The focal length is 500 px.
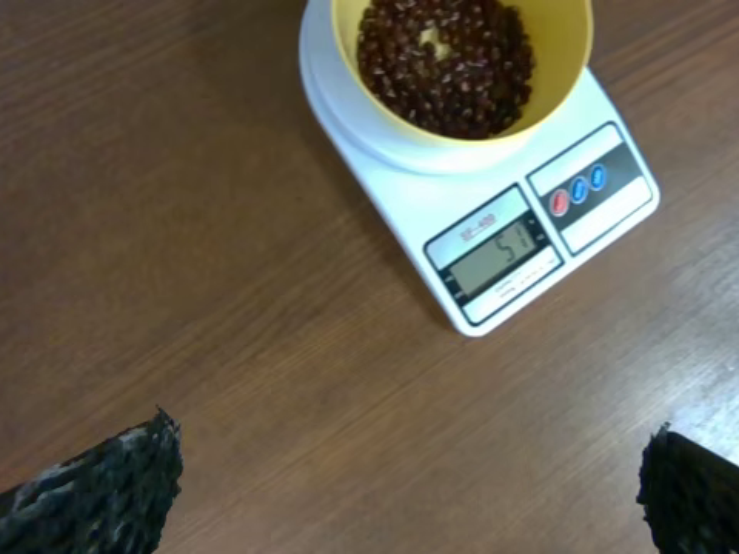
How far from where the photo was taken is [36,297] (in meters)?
0.28

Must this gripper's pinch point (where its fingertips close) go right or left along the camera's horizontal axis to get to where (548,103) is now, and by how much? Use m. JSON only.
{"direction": "right", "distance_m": 0.077}

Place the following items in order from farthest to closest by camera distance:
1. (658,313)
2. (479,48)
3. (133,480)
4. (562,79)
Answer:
(658,313), (479,48), (562,79), (133,480)

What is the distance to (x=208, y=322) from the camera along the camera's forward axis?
0.29 metres

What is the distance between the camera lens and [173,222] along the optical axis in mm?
291

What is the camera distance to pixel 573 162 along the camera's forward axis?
28.3 centimetres

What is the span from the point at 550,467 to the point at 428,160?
193mm

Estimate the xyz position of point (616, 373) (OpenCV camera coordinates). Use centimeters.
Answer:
(15.3, 6.0, 29.5)

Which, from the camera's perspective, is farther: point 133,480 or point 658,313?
point 658,313

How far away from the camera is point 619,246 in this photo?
0.991ft

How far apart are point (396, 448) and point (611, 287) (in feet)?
0.54

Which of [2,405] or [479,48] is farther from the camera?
[2,405]

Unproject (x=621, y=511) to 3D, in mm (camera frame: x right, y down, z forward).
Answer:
(153, 143, 288)

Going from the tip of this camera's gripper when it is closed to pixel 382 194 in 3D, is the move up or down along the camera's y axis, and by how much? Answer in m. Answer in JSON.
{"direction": "up", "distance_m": 0.079}

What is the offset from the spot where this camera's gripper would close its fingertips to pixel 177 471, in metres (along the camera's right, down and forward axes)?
(-0.046, 0.004, 0.007)

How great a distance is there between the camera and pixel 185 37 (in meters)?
0.30

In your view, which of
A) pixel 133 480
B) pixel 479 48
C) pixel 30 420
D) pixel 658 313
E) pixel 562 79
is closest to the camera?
pixel 133 480

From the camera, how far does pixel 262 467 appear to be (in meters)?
0.28

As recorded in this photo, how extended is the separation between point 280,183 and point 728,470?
26.2 centimetres

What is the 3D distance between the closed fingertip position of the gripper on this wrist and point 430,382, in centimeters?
19.9

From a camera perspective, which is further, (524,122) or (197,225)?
(197,225)

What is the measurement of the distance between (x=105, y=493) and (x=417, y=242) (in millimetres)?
213

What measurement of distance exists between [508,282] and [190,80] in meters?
0.22

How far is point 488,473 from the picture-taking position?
0.29 meters

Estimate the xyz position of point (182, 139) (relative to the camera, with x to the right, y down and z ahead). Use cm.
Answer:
(-10.5, -7.8, 29.5)

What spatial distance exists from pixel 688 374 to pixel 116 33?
1.314 ft

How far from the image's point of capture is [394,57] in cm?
25.4
